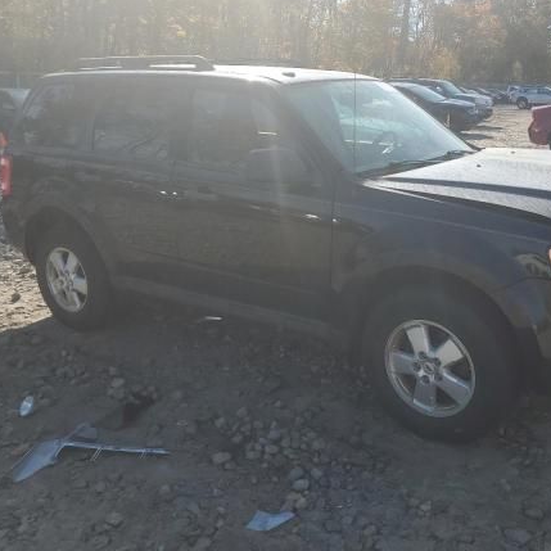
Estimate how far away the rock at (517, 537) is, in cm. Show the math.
Edge pixels: (504, 537), (532, 537)
Real size ~ 11.5 cm
Size in pixels = 532 - 504 = 28 px
Focal length ~ 690 px
Depth = focal length * real size / size in pixels = 690 * 11.5 / 28 = 283.4 cm
